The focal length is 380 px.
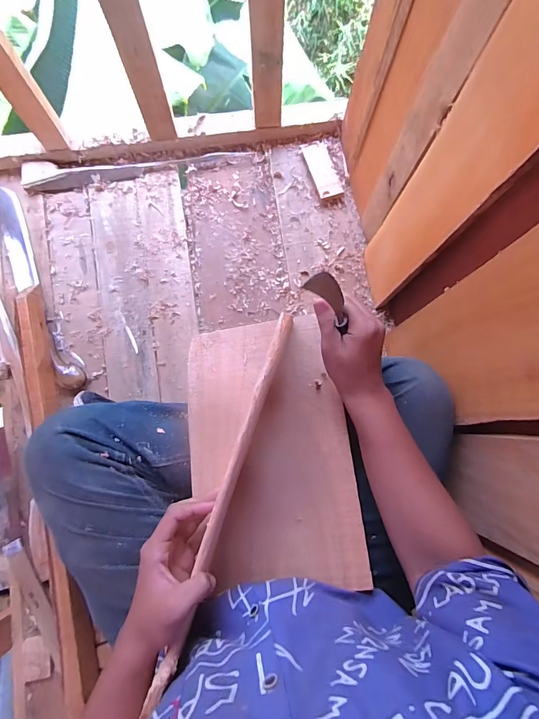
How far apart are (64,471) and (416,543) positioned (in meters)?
0.40

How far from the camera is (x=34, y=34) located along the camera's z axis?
1.09 metres

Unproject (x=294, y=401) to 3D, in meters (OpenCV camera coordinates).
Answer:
(0.032, 0.054, 0.486)

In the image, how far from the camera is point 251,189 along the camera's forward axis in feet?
2.50

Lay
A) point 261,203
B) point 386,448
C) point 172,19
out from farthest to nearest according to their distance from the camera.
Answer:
point 172,19, point 261,203, point 386,448

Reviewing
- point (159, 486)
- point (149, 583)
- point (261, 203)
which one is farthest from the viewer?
point (261, 203)

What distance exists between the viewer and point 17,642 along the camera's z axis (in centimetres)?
61.6

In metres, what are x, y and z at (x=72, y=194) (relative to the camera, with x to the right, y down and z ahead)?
(-0.384, -0.320, 0.745)

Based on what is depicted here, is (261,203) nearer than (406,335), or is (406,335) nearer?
(406,335)

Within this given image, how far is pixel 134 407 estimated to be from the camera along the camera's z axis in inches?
20.38

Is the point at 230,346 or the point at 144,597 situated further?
the point at 230,346

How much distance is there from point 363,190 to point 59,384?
0.65 meters

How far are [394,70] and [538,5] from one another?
0.26 m

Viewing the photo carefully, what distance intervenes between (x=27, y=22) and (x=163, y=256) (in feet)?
3.09

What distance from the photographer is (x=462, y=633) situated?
0.30 metres

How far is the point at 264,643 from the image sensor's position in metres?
0.32

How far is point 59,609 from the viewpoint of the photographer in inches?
22.15

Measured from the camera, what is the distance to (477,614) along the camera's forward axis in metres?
0.31

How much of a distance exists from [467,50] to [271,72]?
36.6 cm

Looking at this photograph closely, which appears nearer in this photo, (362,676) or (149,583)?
(362,676)

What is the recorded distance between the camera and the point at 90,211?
74.4cm

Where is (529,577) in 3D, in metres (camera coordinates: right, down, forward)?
(0.276, 0.231, 0.405)

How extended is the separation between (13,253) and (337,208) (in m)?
0.63
